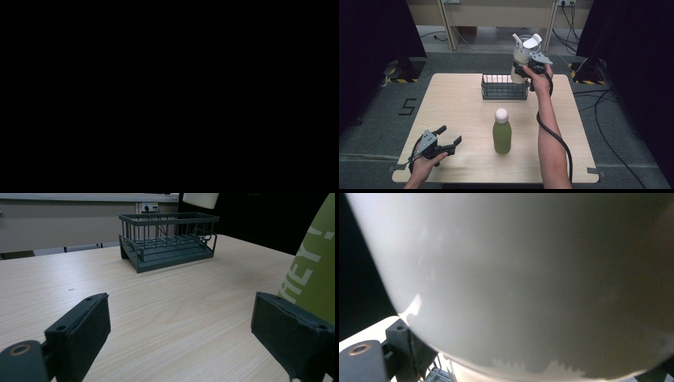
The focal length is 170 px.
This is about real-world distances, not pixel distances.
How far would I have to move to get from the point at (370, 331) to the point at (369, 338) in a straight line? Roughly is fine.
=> 33 millimeters.
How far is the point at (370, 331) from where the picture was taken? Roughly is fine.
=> 460 millimeters.
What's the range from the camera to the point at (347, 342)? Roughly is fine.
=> 419 millimeters.
